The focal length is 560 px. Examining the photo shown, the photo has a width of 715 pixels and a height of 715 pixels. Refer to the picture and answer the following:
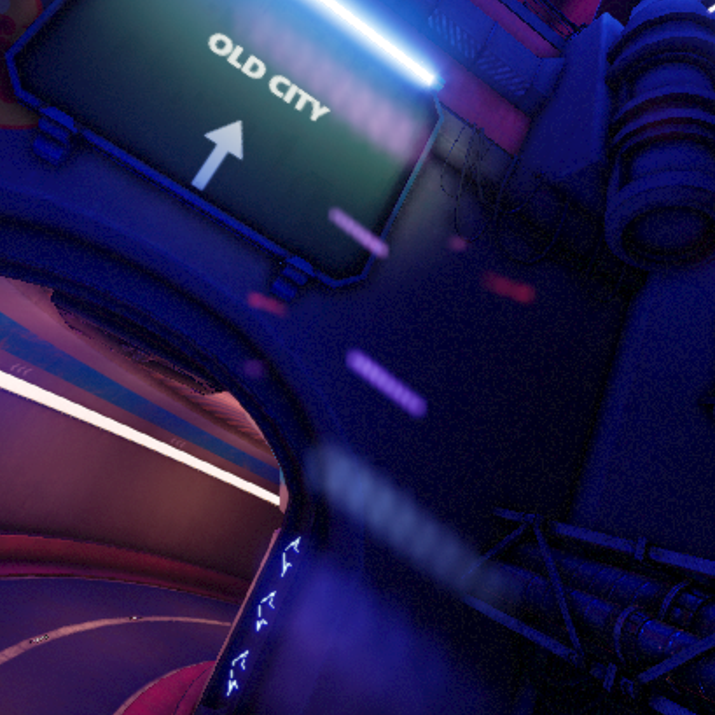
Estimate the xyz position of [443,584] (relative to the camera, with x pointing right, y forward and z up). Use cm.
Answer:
(188, 1267, -481)

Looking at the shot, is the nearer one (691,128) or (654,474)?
(691,128)

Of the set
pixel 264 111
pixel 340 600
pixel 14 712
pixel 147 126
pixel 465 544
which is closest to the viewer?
pixel 147 126

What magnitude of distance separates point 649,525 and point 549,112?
11.9m

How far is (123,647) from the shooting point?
1095 inches

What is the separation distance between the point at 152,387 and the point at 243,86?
24520 millimetres

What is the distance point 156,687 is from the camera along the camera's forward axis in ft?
82.0

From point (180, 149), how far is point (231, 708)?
1219 cm

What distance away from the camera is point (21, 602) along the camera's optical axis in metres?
27.3

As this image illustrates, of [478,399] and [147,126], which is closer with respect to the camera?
[147,126]

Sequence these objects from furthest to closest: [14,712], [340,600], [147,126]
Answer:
1. [14,712]
2. [340,600]
3. [147,126]

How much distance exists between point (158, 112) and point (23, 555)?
30291 mm

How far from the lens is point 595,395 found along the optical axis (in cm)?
1479

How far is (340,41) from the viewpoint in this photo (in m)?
12.1

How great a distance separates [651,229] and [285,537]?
12.2 m

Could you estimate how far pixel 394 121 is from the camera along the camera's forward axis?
12.5 metres

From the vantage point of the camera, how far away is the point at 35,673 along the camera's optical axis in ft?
71.3

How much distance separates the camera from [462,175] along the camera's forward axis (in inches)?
519

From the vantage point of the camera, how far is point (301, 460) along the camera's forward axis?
14339 millimetres

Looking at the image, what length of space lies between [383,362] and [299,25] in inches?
306

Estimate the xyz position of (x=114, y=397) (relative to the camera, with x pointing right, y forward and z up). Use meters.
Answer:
(-14.19, 33.63, -2.13)

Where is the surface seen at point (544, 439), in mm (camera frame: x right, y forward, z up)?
(4652, 14043, -1944)

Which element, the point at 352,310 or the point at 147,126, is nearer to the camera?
the point at 147,126
